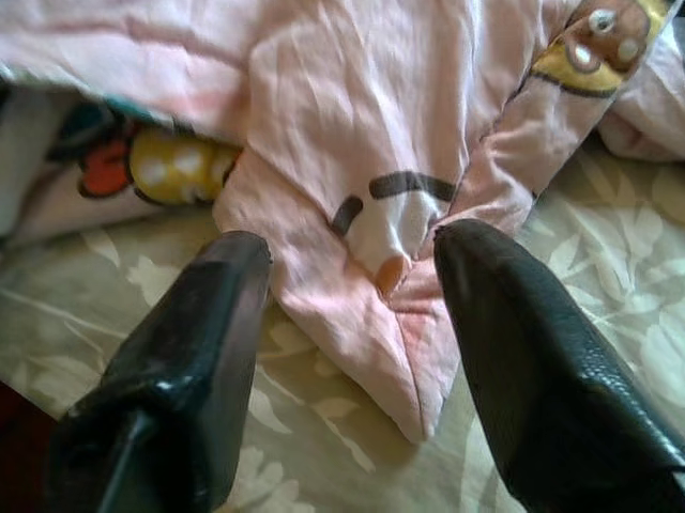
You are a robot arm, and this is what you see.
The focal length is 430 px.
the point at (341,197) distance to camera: 20.7 cm
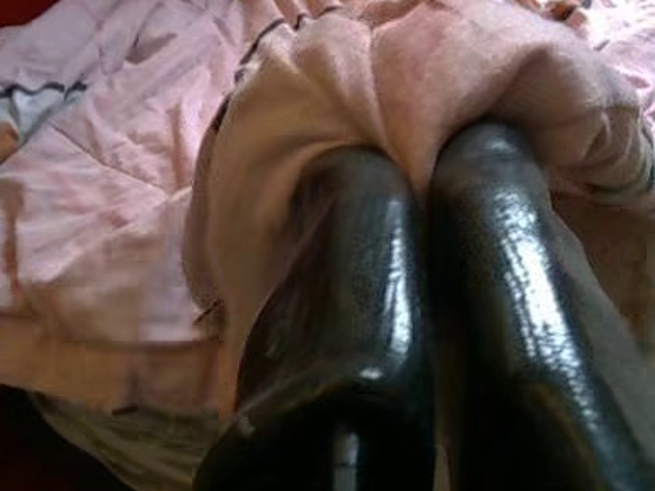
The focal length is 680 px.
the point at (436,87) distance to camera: 8.5 cm
